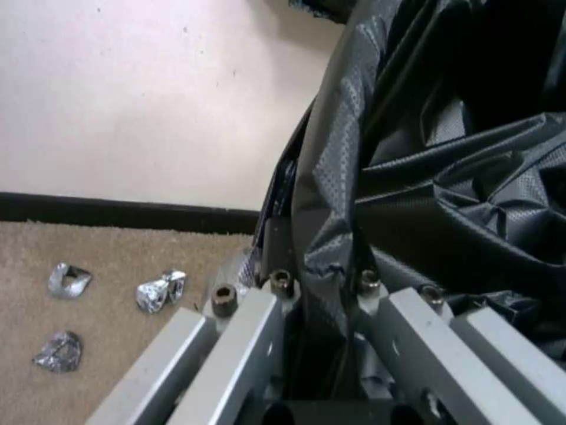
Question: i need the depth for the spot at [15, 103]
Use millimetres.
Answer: 441

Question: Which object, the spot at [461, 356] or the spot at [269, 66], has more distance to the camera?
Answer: spot at [269, 66]

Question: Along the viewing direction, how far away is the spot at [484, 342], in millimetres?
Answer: 77

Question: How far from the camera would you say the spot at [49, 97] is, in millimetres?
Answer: 442

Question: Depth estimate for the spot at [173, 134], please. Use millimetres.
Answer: 513

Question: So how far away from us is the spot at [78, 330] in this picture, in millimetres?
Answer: 497

